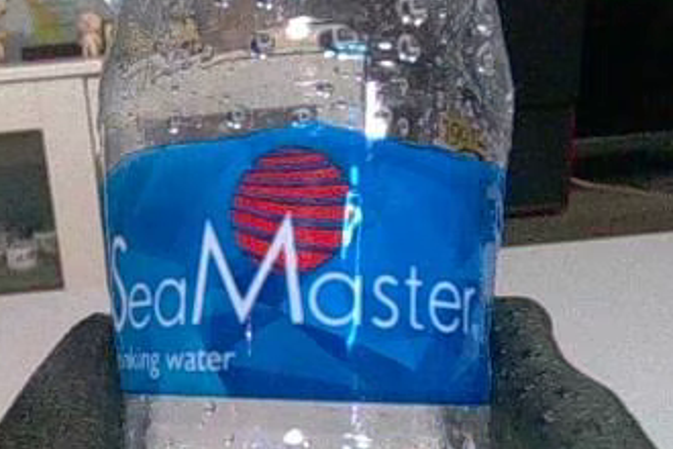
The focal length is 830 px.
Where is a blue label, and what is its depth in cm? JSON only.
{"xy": [306, 262], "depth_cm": 7.7}
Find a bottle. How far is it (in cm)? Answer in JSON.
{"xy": [306, 88], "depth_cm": 8.1}
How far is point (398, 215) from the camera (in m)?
0.078
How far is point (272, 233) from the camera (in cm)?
7.7
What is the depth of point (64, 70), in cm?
103.7
